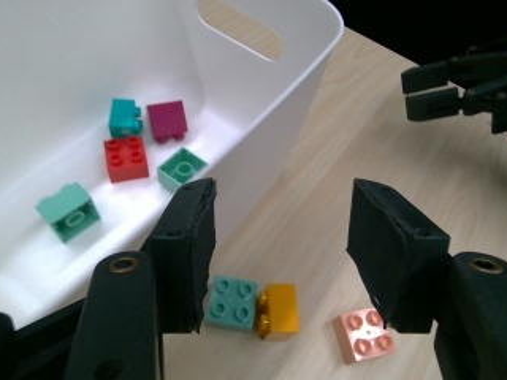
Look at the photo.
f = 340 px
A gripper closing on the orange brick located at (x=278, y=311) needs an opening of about 25 millimeters.
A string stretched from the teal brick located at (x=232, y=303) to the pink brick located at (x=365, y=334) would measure 94 millimeters.
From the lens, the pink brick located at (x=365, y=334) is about 234 millimeters away.
